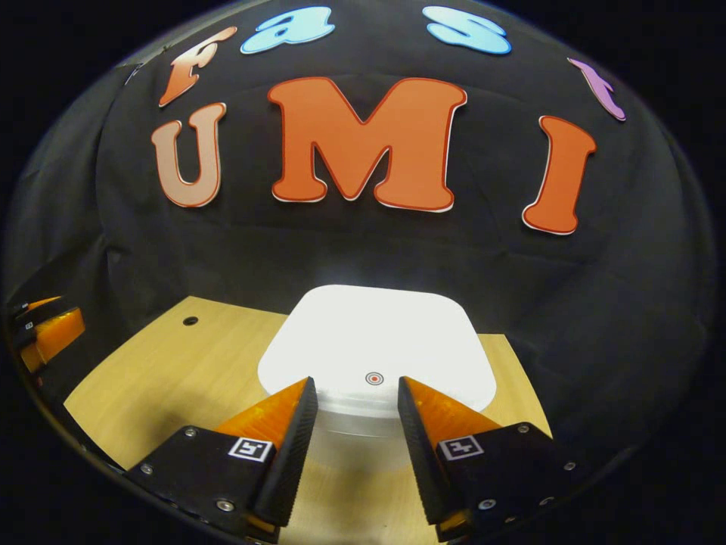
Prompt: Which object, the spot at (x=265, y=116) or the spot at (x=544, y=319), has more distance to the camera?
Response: spot at (x=544, y=319)

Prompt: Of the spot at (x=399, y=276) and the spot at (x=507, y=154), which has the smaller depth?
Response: spot at (x=507, y=154)

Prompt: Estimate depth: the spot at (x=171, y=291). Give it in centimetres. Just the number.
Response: 63.5

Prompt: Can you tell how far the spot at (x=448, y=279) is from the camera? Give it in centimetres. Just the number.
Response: 53.4

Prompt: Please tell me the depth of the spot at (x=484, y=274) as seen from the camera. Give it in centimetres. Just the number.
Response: 51.6

